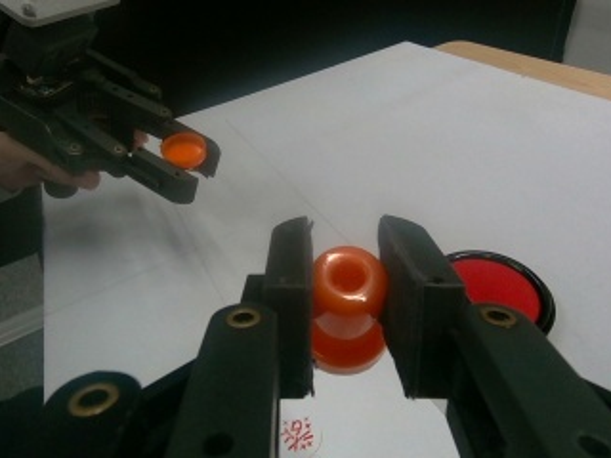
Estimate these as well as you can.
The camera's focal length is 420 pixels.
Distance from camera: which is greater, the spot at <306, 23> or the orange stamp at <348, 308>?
spot at <306, 23>
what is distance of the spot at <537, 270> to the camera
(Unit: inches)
9.5
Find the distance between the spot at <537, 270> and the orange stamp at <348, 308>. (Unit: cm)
19.7
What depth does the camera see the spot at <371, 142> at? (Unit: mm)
384
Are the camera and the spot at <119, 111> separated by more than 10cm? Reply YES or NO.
YES
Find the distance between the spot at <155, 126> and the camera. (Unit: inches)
10.5
